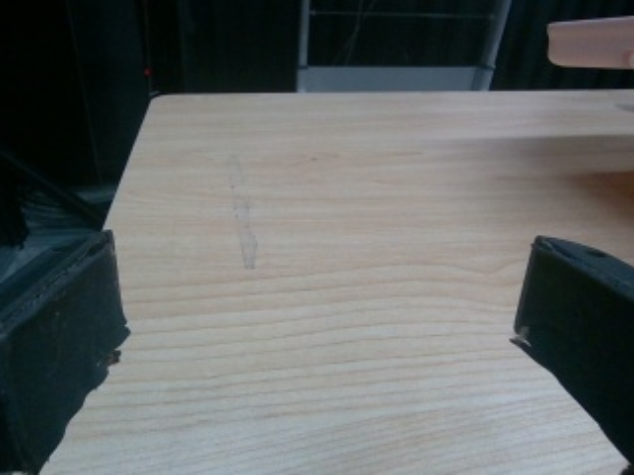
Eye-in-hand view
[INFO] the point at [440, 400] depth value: 16.7 cm
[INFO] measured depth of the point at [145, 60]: 100.2 cm
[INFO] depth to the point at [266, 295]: 20.8 cm
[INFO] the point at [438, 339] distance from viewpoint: 19.4 cm
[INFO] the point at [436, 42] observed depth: 113.7 cm
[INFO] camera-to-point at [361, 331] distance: 19.3 cm
